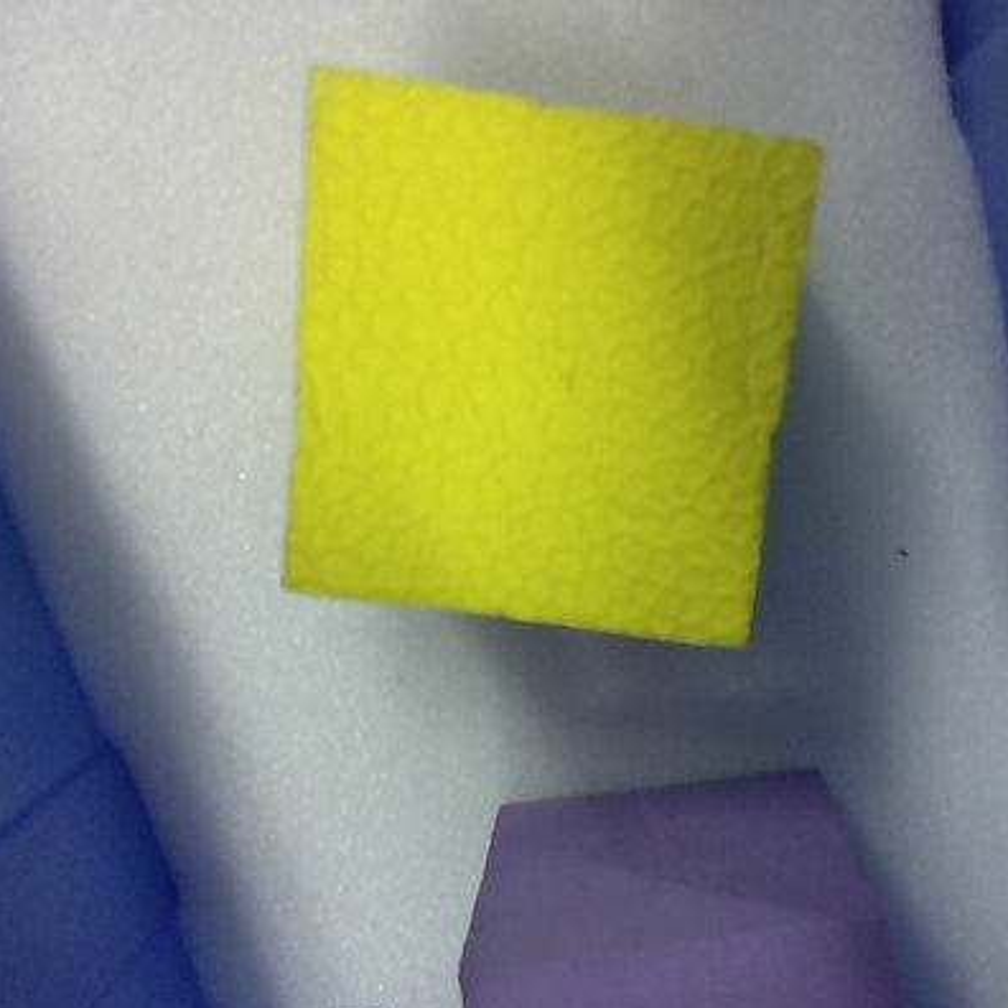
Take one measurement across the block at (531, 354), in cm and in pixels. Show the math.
Physical span ≈ 5.5 cm
Opposite edges: (495, 615), (567, 108)
Apparent span = sqrt((567 - 495)^2 + (615 - 108)^2) = 512 px
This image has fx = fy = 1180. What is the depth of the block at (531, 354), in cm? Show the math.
Distance from the camera = focal length * physical span / apparent span = 1180 * 5.5 / 512 = 12.7 cm
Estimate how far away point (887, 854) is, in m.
0.212
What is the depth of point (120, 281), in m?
0.183
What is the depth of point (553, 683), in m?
0.203
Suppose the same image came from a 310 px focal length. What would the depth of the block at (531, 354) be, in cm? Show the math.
Distance from the camera = focal length * physical span / apparent span = 310 * 5.5 / 512 = 3.3 cm
